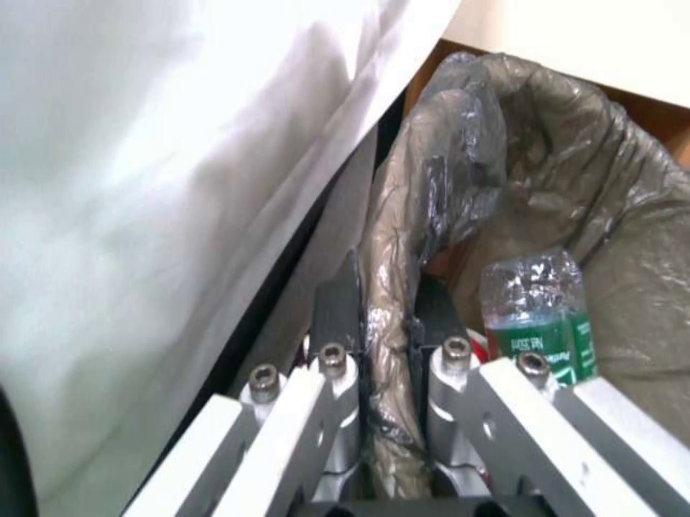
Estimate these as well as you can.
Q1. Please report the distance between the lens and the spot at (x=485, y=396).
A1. I'd estimate 8.2cm.

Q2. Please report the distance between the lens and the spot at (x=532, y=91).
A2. I'd estimate 15.6cm.

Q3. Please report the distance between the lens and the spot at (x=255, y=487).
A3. I'd estimate 6.6cm.

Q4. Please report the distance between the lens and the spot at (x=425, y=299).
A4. I'd estimate 12.1cm.

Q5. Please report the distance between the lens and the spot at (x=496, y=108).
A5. I'd estimate 14.3cm.

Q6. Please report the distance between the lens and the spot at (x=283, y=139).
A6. I'd estimate 12.7cm.

